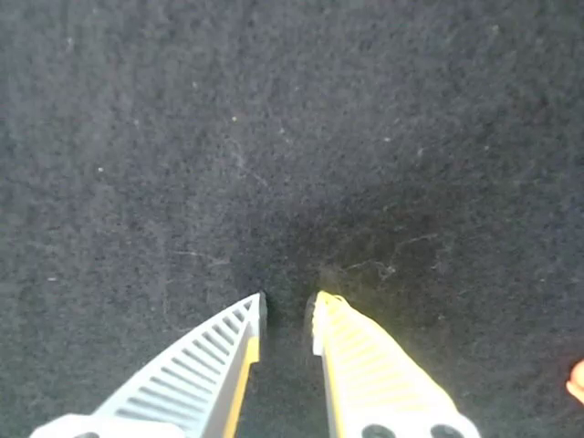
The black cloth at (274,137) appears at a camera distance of one hundred fourteen millimetres.
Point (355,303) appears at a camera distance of one hundred thirty-seven millimetres.
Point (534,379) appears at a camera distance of one hundred forty-eight millimetres.
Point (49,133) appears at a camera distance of one hundred nineteen millimetres.
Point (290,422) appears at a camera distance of one hundred sixty-five millimetres.
